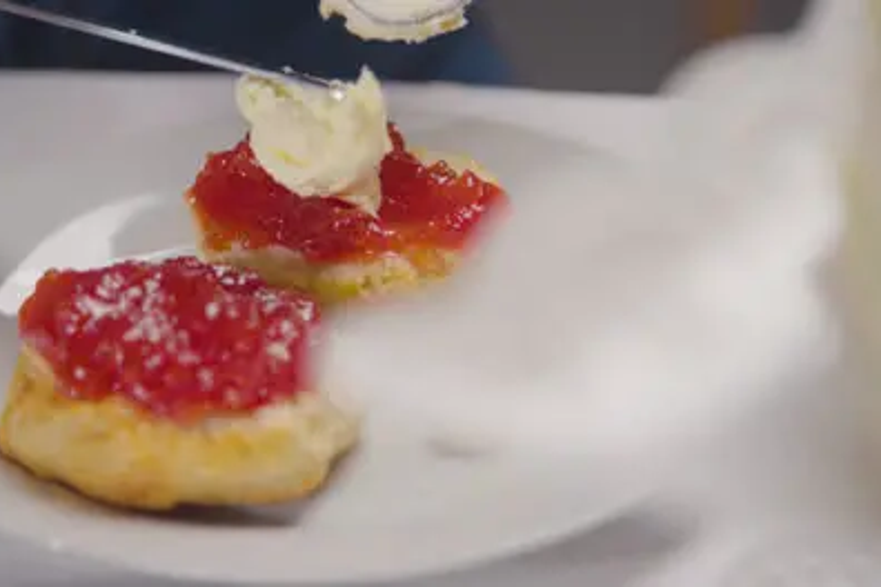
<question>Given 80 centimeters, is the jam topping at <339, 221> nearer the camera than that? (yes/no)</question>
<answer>yes</answer>
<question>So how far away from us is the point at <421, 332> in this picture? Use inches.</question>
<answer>It's about 16.9 inches away.</answer>
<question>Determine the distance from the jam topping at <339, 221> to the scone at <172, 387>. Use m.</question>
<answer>My estimate is 0.077 meters.</answer>
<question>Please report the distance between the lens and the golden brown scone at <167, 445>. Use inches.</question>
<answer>Its depth is about 14.5 inches.</answer>
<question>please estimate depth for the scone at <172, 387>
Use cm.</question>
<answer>Maybe 37.2 centimeters.</answer>
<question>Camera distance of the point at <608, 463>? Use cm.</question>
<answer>Approximately 37.5 centimeters.</answer>
